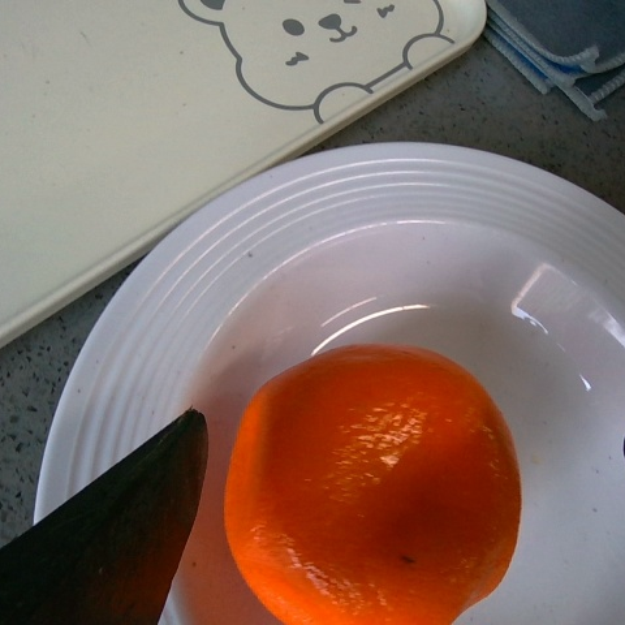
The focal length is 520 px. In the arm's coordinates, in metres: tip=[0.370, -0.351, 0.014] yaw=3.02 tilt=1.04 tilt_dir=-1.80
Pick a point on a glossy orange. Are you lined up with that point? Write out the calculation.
Glossy orange: pixel (373, 488)
Going straight down, the gripper lands at: (401, 439)
Gap right in the picture ~ -0.006 m
Gap up in the picture ~ -0.011 m
Picture right, in the arm's axes = (cos(yaw), sin(yaw)) = (cos(3.02), sin(3.02)) = (-0.993, 0.121)
Picture up, in the arm's axes = (-sin(yaw), cos(yaw)) = (-0.121, -0.993)
Move = gap right * picture right + gap up * picture up = -0.006 * (-0.993, 0.121) + (-0.011) * (-0.121, -0.993) = (0.007, 0.010) m
New position = tip + move = (0.370, -0.351) + (0.007, 0.010) = (0.377, -0.341) m
Distance to move = sqrt(0.007**2 + 0.010**2) = 0.012 m
Lined up (within 0.02 m)? 0.012 < 0.02, so yes
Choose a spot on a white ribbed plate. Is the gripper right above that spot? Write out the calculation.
White ribbed plate: pixel (379, 195)
Going straight down, the gripper lands at: (401, 439)
Gap right in the picture ~ 0.001 m
Gap up in the picture ~ 0.088 m
Picture right, in the arm's axes = (cos(yaw), sin(yaw)) = (cos(3.02), sin(3.02)) = (-0.993, 0.121)
Picture up, in the arm's axes = (-sin(yaw), cos(yaw)) = (-0.121, -0.993)
Move = gap right * picture right + gap up * picture up = 0.001 * (-0.993, 0.121) + 0.088 * (-0.121, -0.993) = (-0.012, -0.087) m
New position = tip + move = (0.370, -0.351) + (-0.012, -0.087) = (0.358, -0.438) m
Distance to move = sqrt((-0.012)**2 + (-0.087)**2) = 0.088 m
Lined up (within 0.02 m)? 0.088 >= 0.02, so no
